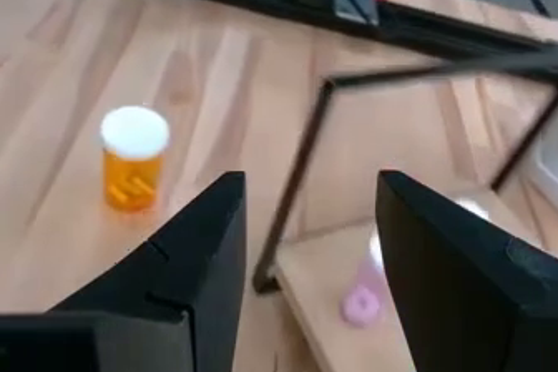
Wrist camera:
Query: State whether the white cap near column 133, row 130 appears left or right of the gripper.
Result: Left
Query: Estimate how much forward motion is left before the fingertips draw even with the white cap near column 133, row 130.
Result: ~0.232 m
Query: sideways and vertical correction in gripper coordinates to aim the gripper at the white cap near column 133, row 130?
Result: Left by 0.102 m / down by 0.084 m
